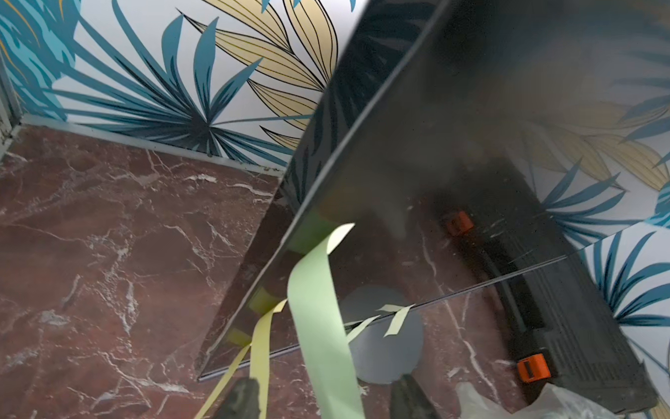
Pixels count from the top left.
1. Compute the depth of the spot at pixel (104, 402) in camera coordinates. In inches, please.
15.3 inches
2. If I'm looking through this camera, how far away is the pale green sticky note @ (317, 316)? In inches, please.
3.6 inches
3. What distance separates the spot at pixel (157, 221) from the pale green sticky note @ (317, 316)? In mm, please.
519 millimetres
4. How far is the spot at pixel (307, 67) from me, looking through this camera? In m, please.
0.545 metres
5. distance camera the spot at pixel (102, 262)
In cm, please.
46.4 centimetres
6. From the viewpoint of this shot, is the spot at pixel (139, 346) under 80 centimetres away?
yes
